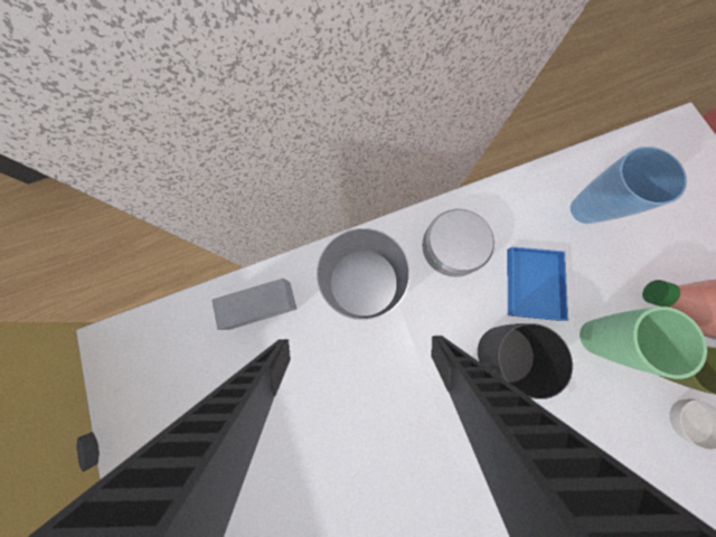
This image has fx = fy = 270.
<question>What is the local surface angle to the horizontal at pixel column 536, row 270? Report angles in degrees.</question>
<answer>0</answer>
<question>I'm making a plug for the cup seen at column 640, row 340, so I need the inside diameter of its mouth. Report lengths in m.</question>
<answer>0.061</answer>
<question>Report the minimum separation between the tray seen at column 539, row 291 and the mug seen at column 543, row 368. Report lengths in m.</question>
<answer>0.012</answer>
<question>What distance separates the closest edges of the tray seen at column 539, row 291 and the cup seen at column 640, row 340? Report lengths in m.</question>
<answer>0.021</answer>
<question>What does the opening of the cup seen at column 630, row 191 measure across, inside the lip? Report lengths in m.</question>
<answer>0.063</answer>
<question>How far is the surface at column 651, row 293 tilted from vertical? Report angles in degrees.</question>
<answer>0</answer>
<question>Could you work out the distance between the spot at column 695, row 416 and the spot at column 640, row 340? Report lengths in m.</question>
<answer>0.117</answer>
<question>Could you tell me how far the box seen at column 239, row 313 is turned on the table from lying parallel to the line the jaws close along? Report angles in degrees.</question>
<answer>15</answer>
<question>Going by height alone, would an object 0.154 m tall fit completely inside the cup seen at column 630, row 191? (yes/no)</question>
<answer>No.</answer>
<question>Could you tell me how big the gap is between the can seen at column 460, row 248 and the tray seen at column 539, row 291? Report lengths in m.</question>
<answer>0.030</answer>
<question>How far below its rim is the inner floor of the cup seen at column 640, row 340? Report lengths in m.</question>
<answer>0.080</answer>
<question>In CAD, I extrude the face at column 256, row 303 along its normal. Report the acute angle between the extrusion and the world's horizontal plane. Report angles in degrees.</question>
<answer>90</answer>
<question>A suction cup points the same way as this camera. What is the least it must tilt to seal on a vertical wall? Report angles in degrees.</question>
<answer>78</answer>
